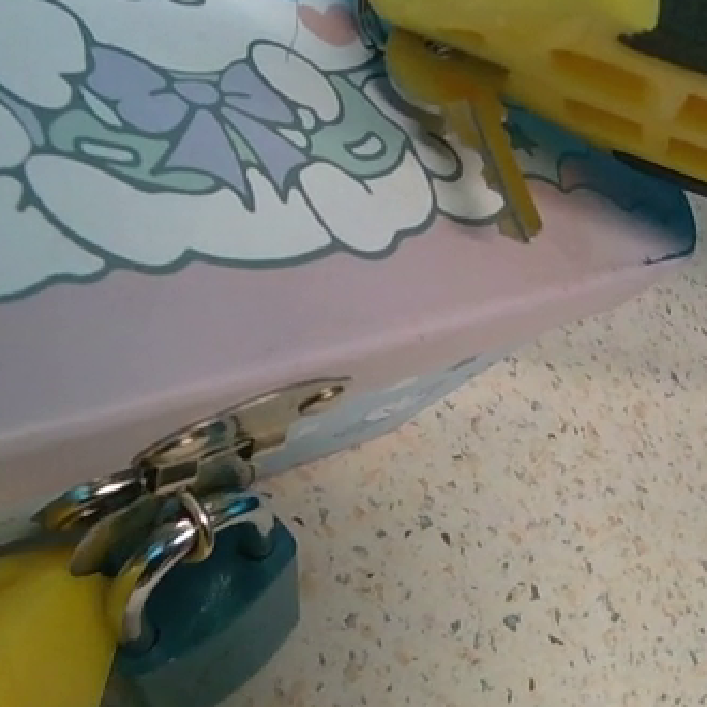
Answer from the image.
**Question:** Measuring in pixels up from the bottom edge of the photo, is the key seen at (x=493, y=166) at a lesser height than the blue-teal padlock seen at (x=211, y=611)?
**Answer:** No

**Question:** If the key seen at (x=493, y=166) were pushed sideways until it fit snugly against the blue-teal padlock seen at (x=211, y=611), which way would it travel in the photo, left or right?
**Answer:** Left

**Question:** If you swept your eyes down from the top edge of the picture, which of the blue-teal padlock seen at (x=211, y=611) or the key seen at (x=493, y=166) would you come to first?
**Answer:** The key

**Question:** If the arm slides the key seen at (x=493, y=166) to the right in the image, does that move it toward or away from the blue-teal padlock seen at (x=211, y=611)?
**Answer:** Away from

